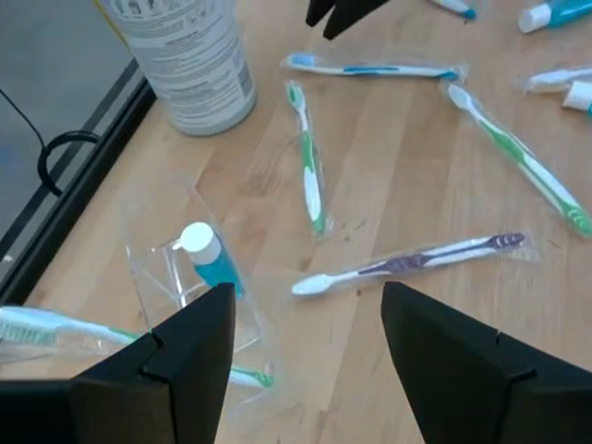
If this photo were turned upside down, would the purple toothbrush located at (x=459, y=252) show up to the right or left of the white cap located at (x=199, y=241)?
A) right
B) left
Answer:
B) left
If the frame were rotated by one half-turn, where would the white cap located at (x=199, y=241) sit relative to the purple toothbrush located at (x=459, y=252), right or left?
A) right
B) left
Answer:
A) right
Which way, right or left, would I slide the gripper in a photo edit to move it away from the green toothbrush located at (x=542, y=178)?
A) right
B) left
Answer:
B) left
